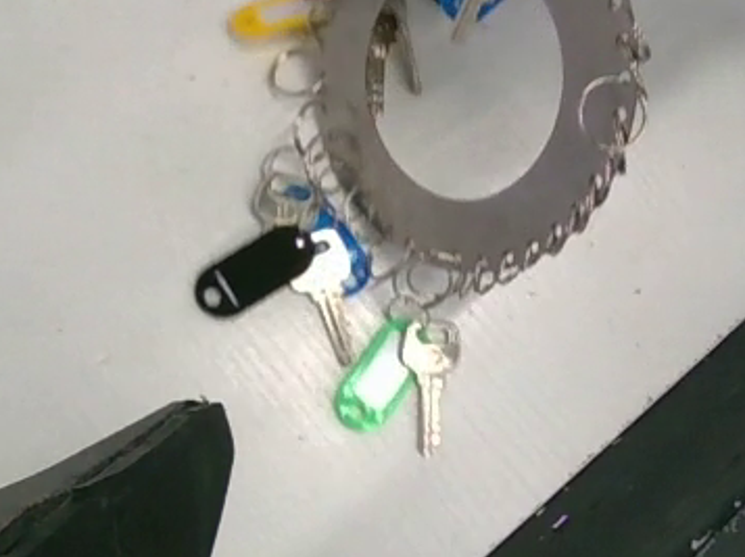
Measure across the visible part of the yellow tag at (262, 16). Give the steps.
Real size ≈ 3.1 cm
Endpoints: (231, 20), (309, 11)
Apparent size = √((309 − 231)² + (20 − 11)²) = 79 px
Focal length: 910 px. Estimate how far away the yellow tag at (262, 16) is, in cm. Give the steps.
Distance from the camera = focal length × real size / apparent size = 910 × 3.1 / 79 = 35.7 cm
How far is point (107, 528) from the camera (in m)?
0.104
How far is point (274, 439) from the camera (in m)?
0.340
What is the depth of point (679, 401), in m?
0.387
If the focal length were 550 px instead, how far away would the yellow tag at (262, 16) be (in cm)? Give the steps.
Distance from the camera = focal length × real size / apparent size = 550 × 3.1 / 79 = 21.6 cm
